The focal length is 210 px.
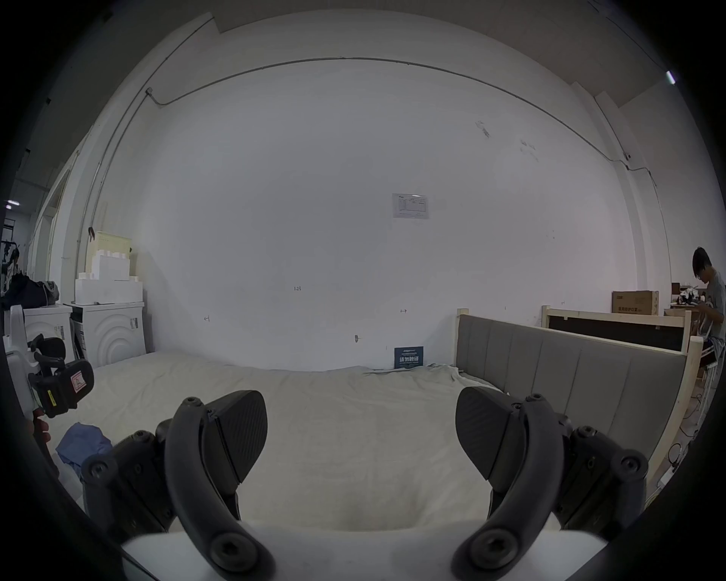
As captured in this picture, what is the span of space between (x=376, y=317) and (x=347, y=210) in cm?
65.3

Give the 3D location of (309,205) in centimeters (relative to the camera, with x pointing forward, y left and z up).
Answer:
(120.5, 32.5, 51.3)

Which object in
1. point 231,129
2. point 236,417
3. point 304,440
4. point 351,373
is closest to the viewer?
point 236,417

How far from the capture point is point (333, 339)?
3.946ft

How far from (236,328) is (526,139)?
2860 millimetres

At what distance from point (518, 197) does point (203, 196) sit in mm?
2340

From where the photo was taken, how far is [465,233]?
1.258m

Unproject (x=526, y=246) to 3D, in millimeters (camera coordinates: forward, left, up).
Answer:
(1280, -1211, 335)

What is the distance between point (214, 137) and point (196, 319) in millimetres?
1430

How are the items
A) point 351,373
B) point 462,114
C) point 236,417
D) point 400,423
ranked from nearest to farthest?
point 236,417 < point 400,423 < point 351,373 < point 462,114

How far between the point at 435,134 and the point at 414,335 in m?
1.433

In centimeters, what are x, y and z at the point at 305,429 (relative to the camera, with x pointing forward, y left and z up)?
(56.4, 17.9, -43.0)

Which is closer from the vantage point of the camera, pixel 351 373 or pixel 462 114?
pixel 351 373

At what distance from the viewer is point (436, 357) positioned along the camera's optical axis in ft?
4.052

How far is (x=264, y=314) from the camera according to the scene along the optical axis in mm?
1180

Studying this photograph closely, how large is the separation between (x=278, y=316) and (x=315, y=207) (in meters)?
0.682

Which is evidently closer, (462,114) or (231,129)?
(231,129)

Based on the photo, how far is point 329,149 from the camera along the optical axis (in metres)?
1.213

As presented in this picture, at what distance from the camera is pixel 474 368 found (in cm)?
90.5

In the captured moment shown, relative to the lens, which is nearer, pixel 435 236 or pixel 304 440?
pixel 304 440

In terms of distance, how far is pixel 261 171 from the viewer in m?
1.183

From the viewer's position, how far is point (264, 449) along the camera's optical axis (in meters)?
0.439

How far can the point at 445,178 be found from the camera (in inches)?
49.40
